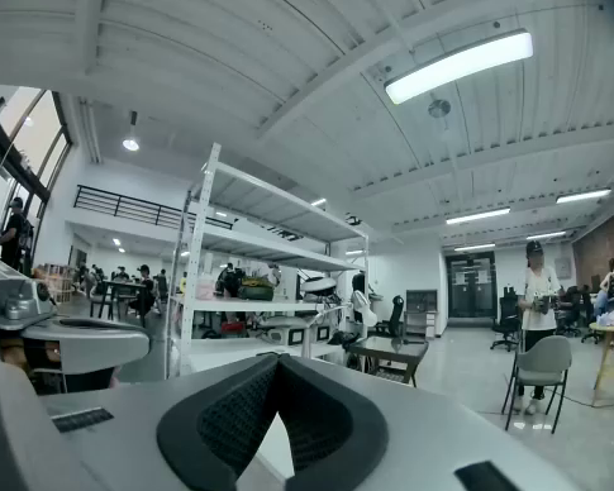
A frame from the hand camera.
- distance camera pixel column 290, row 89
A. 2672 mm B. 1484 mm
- B.
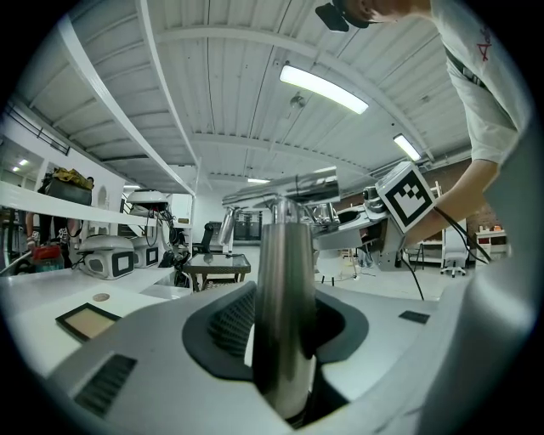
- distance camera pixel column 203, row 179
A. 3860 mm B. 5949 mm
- A.
